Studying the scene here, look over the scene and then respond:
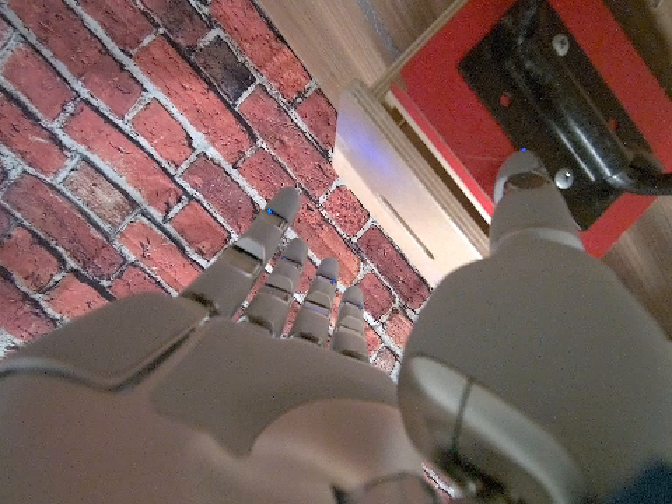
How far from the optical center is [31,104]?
0.48 m

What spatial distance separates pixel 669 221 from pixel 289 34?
48.2cm

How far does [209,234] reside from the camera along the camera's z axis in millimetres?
555

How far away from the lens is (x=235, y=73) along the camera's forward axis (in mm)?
507

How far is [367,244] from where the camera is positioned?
1.981 ft

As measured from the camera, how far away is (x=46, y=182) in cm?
50.8

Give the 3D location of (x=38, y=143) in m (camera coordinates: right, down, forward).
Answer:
(-0.443, -0.149, 0.493)

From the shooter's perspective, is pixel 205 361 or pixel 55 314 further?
pixel 55 314

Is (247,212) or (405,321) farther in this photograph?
(405,321)

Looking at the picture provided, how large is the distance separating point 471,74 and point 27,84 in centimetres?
62.2

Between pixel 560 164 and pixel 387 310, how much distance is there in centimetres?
52.2

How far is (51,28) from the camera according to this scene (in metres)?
0.47

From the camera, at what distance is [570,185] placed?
12.8cm

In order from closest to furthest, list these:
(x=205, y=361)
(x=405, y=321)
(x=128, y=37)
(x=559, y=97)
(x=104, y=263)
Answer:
(x=205, y=361) → (x=559, y=97) → (x=128, y=37) → (x=104, y=263) → (x=405, y=321)

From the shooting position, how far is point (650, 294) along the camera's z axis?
23.4cm

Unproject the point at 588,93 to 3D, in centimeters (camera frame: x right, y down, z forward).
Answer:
(10.4, -6.0, 12.6)

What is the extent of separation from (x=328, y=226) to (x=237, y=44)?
0.30 m

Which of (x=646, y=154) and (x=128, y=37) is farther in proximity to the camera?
(x=128, y=37)

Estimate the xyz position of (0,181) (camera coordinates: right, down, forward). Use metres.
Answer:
(-0.502, -0.097, 0.496)

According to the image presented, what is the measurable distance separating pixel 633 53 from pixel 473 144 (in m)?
0.08

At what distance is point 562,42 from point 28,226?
2.272ft

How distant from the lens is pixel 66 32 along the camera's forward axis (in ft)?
1.54

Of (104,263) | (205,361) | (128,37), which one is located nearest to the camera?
(205,361)
